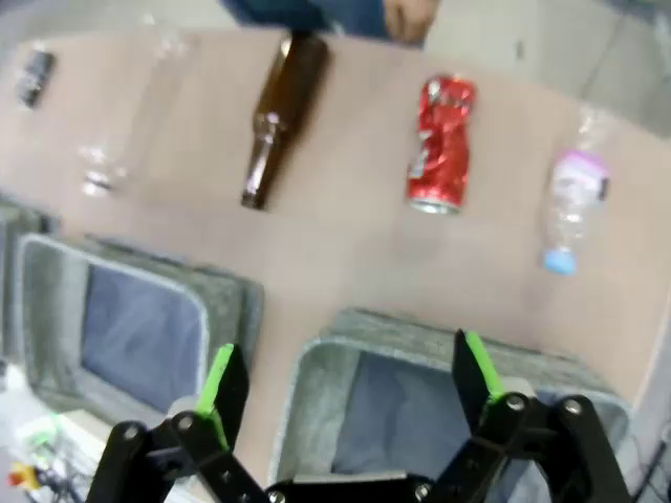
- Now find how far the red can near (440, 141) is from pixel (540, 333). Reply in plain English. If it isn't there, say unknown.
- roughly 212 mm
- In terms of distance from the camera, does pixel (567, 324) exceed pixel (196, 316)? Answer yes or no.
- no
- Looking at this photo, what's the depth of pixel (326, 193)? Reply in plain English.
- About 391 mm.
- How far into the scene is the brown bottle, counting from the camera? Reply in plain English. If it isn't there, say unknown.
- Depth: 356 mm.
